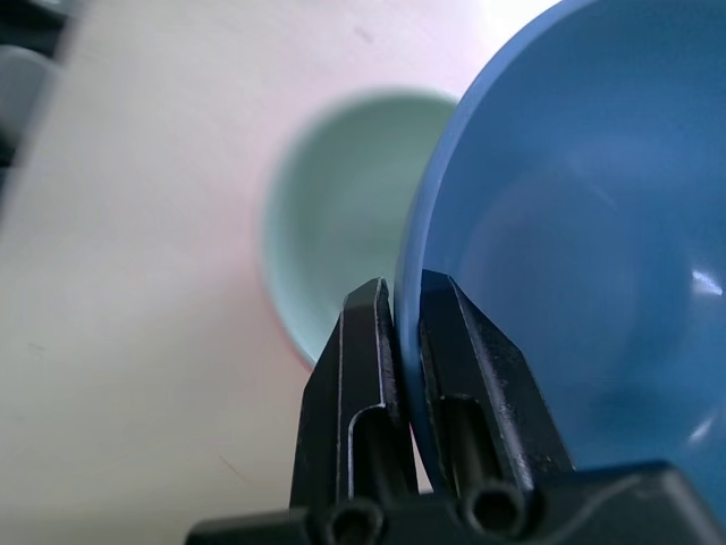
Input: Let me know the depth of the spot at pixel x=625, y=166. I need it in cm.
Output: Somewhere near 13.2 cm.
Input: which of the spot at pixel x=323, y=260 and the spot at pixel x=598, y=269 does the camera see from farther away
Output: That would be the spot at pixel x=323, y=260.
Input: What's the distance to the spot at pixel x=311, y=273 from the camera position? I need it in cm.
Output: The spot at pixel x=311, y=273 sits about 20.1 cm away.
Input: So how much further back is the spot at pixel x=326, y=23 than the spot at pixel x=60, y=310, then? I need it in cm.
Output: Around 5.3 cm, I think.
